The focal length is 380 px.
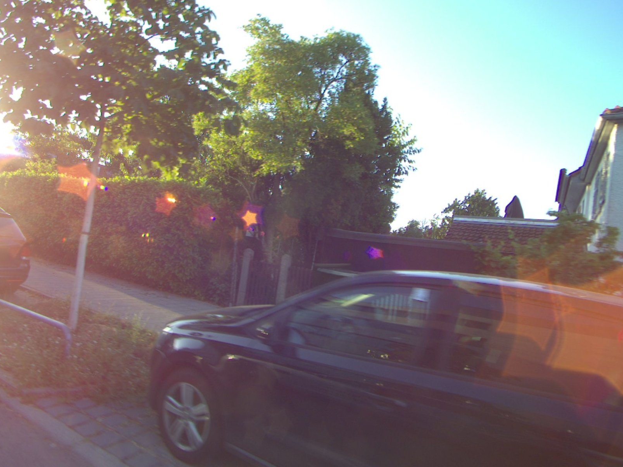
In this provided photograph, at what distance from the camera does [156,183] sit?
8885 millimetres

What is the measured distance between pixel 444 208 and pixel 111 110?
37387 millimetres

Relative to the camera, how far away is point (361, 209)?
1179cm

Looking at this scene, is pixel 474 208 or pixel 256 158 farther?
pixel 474 208

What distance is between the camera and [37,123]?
3858mm

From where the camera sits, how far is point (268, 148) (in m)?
7.93

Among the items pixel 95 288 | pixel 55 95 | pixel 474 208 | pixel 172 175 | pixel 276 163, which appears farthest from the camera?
pixel 474 208

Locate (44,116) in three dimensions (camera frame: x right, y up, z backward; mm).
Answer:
(-2834, 1202, -3982)

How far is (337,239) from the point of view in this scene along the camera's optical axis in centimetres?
1043

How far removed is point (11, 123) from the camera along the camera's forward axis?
3.83 m

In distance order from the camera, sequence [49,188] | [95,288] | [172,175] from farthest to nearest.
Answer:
[49,188] → [95,288] → [172,175]

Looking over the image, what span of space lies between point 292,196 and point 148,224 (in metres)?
3.65

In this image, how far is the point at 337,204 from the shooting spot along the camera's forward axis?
10001mm

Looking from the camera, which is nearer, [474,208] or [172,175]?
[172,175]

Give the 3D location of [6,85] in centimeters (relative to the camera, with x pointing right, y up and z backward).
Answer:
(-338, 157, -413)

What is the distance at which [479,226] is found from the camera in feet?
52.9

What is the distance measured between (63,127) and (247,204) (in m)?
4.52

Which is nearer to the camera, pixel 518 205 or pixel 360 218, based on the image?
pixel 360 218

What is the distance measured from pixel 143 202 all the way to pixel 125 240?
1.15 m

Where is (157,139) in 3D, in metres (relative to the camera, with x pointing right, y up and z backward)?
(-1.91, 1.12, -4.69)

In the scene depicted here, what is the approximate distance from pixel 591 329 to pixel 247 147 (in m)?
6.87

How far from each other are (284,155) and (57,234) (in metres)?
7.79

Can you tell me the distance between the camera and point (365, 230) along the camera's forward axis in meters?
12.0
